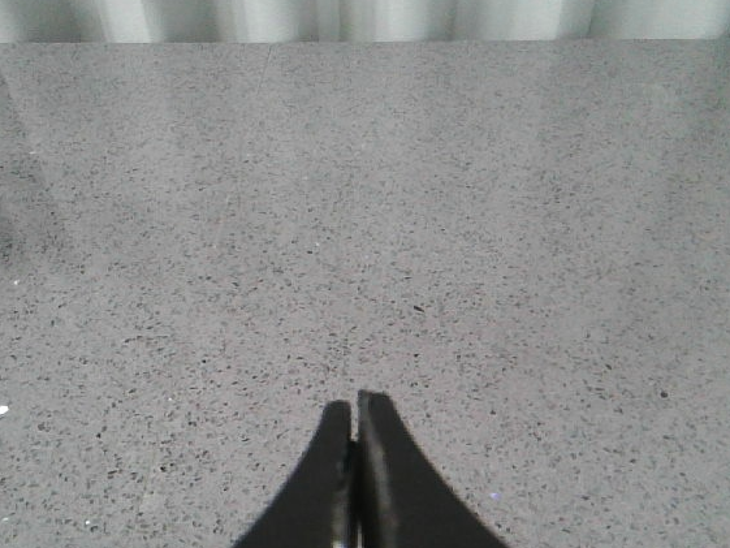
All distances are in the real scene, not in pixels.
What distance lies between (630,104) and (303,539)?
53.5cm

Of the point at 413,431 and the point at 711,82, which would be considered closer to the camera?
the point at 413,431

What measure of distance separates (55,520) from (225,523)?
7.1 cm

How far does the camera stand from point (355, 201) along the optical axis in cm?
42.9

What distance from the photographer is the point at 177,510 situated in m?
0.267

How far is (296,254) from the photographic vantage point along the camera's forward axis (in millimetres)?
388

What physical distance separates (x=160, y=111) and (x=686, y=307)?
407 millimetres

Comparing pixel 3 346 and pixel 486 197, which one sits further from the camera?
pixel 486 197

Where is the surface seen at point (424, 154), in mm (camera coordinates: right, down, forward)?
(44, -88, 472)

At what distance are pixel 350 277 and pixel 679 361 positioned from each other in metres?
0.177

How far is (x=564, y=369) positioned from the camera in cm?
32.4

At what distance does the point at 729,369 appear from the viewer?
32.6 centimetres

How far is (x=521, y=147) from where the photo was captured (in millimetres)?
479

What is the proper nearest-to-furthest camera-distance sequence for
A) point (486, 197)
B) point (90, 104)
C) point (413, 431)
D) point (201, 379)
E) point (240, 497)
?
point (240, 497) < point (413, 431) < point (201, 379) < point (486, 197) < point (90, 104)

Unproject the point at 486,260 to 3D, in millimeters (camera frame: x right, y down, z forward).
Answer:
(72, -8, 385)

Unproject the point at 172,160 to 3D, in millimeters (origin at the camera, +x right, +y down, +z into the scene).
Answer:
(-140, -83, 464)

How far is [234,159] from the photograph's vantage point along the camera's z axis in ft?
1.530

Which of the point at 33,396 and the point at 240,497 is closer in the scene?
the point at 240,497

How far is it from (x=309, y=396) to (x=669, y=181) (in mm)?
299

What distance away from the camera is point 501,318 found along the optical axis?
350 millimetres

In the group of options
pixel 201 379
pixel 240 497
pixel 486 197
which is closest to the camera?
pixel 240 497

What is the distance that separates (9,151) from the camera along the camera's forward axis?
47.1 centimetres

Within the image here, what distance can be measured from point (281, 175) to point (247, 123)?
8.1 cm
